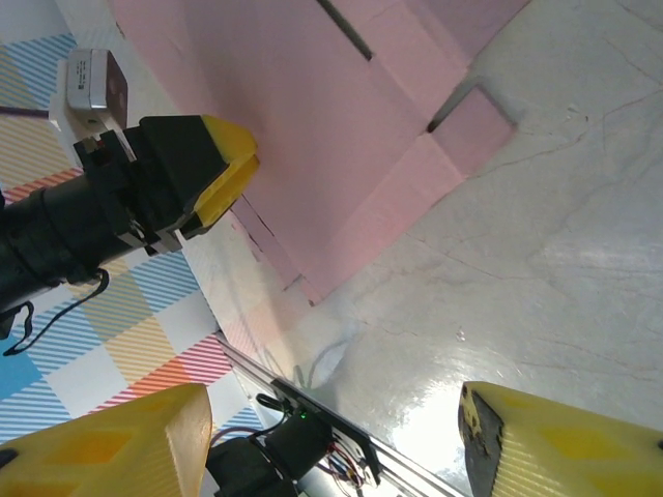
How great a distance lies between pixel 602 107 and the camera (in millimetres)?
128

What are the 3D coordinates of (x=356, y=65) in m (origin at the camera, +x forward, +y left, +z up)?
(0.196, -0.015, 0.089)

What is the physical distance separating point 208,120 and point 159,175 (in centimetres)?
4.4

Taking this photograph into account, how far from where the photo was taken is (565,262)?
16.3cm

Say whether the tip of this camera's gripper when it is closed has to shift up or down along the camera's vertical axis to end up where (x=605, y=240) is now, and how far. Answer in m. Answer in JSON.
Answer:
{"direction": "up", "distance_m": 0.038}

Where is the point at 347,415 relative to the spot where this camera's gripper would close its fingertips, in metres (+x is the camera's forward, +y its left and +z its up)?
(0.336, -0.021, -0.140)

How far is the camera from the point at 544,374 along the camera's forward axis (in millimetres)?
198

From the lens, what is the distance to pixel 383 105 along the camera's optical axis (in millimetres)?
195

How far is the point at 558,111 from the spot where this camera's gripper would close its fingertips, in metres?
0.123

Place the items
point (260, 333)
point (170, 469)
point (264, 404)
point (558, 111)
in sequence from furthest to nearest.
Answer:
point (264, 404)
point (260, 333)
point (558, 111)
point (170, 469)

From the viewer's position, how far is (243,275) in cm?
46.9

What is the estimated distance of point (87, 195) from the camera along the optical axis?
0.773 feet

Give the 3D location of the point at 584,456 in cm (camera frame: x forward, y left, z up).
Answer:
(6.7, -4.3, -3.4)

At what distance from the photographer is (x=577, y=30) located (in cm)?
12.4

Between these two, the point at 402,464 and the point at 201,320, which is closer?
the point at 402,464

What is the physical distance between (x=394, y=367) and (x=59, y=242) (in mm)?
236

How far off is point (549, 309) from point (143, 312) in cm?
64.3

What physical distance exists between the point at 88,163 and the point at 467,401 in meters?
0.222

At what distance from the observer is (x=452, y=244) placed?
20.4cm

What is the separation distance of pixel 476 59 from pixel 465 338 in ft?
0.480

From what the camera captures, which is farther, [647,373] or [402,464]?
[402,464]

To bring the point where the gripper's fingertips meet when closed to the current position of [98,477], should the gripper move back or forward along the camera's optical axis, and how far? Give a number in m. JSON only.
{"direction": "back", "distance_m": 0.036}

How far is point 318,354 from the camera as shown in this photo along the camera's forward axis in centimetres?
40.9

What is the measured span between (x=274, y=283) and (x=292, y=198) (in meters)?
0.131

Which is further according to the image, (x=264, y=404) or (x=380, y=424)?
(x=264, y=404)

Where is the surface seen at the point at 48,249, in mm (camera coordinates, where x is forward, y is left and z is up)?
(231, 160, 1)

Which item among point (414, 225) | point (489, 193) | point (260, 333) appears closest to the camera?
point (489, 193)
